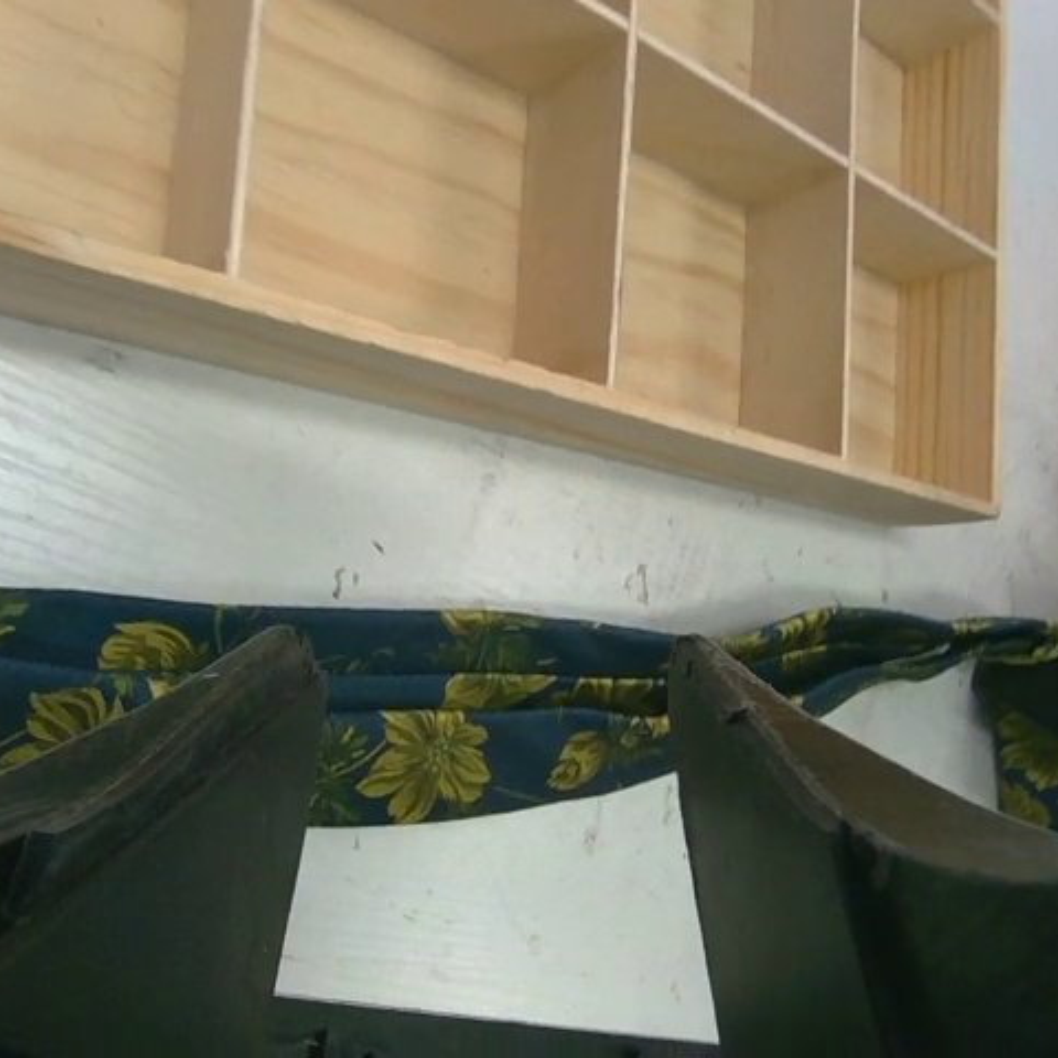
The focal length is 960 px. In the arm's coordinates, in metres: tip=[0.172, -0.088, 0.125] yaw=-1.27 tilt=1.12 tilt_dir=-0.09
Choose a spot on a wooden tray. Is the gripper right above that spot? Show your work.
Wooden tray: pixel (503, 214)
Where the gripper would land: (218, 641)
Gap right in the image ≈ 0.083 m
Gap up in the image ≈ 0.133 m
Image right, in the arm's axes = (cos(yaw), sin(yaw)) = (cos(-1.27), sin(-1.27)) = (0.296, -0.955)
Image up, in the arm's axes = (-sin(yaw), cos(yaw)) = (0.955, 0.296)
Move = gap right × image right + gap up × image up = 0.083 × (0.296, -0.955) + 0.133 × (0.955, 0.296) = (0.152, -0.040) m
Target = tip + move = (0.172, -0.088) + (0.152, -0.040) = (0.324, -0.128) m
Distance to move = √(0.152² + (-0.040)²) = 0.157 m
Lined up (within 0.02 m)? 0.157 ≥ 0.02, so no
